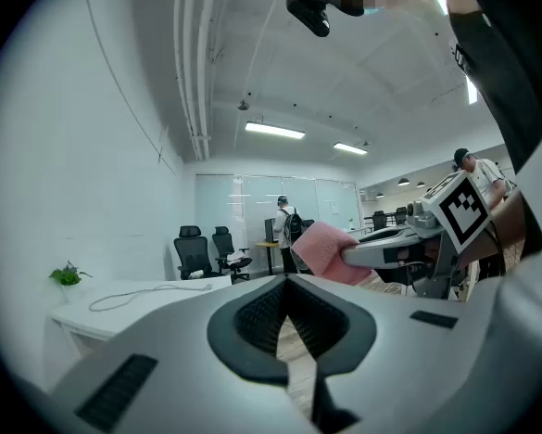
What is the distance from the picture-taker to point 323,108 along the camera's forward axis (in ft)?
8.828

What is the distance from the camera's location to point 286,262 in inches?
93.73

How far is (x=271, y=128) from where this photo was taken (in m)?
2.269

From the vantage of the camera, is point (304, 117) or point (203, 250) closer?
point (203, 250)

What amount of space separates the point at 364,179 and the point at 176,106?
6.069 m

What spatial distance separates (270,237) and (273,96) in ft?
9.825

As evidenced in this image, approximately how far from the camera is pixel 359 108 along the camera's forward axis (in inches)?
99.73

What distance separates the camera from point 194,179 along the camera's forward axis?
2.888 m

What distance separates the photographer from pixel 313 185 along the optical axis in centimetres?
398.4

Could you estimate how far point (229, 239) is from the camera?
294.4 centimetres

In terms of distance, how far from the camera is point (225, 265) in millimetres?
2482

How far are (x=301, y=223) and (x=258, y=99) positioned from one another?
2700 mm

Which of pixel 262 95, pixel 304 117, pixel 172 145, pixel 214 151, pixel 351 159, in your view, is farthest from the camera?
pixel 351 159

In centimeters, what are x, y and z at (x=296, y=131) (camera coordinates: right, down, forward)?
(48.5, -166.6, 239.6)

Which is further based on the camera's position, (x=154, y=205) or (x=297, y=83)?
(x=297, y=83)

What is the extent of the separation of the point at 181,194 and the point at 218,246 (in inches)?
53.74

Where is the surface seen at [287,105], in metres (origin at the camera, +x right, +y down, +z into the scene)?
(0.342, -2.554, 2.628)

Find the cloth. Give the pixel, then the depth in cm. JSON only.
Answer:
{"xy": [319, 248], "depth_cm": 19.3}
